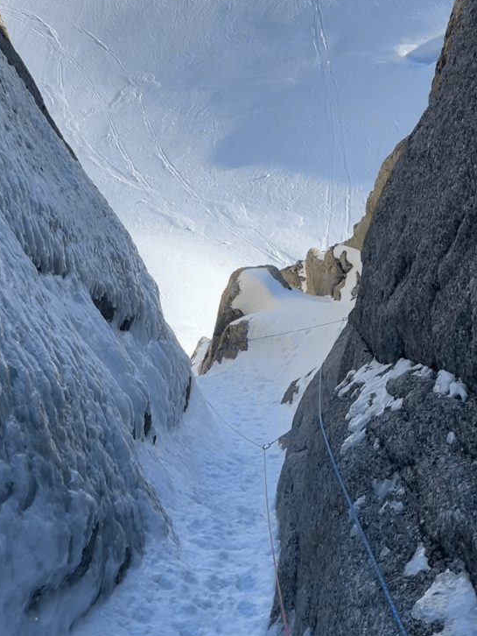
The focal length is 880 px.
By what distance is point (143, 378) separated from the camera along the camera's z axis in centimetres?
1129

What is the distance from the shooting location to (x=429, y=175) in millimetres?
7135

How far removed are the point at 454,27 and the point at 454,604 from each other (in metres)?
7.15

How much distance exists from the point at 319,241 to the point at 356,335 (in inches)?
1680

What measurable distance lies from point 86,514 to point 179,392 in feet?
20.6

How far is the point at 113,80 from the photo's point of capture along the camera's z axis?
199 ft

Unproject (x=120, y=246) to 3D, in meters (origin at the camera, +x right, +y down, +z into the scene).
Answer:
(-1.73, -1.05, 12.87)

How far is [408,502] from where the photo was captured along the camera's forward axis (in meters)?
5.60

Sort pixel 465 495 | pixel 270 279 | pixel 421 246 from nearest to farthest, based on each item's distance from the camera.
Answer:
1. pixel 465 495
2. pixel 421 246
3. pixel 270 279

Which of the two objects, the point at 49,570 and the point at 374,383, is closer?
the point at 49,570

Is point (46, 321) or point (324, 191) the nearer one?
point (46, 321)

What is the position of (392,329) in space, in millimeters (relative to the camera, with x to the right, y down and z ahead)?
(1277, 82, 7460)

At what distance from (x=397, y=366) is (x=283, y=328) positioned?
723 inches

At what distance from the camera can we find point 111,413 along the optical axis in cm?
862

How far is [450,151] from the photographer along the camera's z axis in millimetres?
6601

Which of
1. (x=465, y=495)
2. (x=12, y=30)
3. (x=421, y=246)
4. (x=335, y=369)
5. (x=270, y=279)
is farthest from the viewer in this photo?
(x=12, y=30)

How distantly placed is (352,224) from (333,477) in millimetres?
45543

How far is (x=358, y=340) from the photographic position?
9309mm

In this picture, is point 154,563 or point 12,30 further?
point 12,30

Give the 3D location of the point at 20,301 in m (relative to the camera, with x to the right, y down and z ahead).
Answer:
(-1.84, -0.14, 7.44)

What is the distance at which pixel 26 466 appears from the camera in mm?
6445

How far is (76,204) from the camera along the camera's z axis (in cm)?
1152

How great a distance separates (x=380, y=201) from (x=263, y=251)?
41.7 meters
